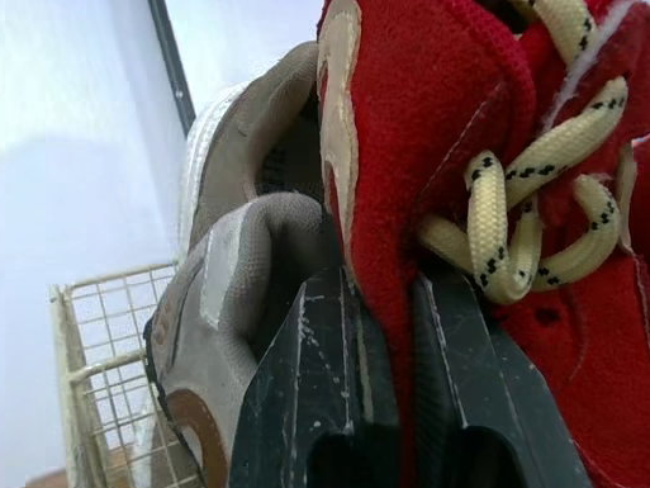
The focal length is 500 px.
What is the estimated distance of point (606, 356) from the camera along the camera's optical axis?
0.09m

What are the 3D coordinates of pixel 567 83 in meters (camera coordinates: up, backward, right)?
(0.023, -0.070, 0.034)

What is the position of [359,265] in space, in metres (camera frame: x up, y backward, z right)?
(-0.003, -0.074, 0.005)

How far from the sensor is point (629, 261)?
3.75 inches

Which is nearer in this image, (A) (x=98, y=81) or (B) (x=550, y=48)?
(B) (x=550, y=48)

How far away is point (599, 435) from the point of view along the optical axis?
86 millimetres

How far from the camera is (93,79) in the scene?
82.7 centimetres

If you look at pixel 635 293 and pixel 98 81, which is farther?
pixel 98 81

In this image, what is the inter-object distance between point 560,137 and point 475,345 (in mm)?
32

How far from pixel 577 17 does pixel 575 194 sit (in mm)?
27

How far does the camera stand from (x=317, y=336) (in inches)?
2.65

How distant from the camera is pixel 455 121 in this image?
0.218 feet

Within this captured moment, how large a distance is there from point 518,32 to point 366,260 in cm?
4.1

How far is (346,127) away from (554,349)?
5.3 centimetres

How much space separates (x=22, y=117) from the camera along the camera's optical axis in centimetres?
78.9

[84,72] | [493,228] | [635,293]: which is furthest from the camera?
[84,72]

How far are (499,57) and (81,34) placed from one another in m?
0.93

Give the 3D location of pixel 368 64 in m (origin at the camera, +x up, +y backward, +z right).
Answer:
(0.028, -0.078, 0.007)

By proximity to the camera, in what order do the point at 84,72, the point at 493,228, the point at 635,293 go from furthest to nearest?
1. the point at 84,72
2. the point at 635,293
3. the point at 493,228

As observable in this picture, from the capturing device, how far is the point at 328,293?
0.07 metres

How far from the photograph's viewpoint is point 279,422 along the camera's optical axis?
6.1cm

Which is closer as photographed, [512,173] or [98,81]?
[512,173]

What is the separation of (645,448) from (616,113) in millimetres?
58
